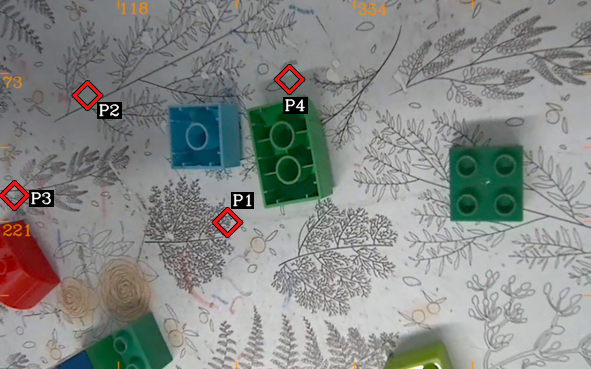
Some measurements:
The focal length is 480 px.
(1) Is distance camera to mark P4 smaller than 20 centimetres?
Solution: No
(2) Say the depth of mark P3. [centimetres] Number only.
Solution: 33.7
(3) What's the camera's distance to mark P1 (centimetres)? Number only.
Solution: 28.0
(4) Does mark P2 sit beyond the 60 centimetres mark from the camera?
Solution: No
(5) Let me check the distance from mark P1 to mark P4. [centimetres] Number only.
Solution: 8.4
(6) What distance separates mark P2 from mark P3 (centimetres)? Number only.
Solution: 8.8
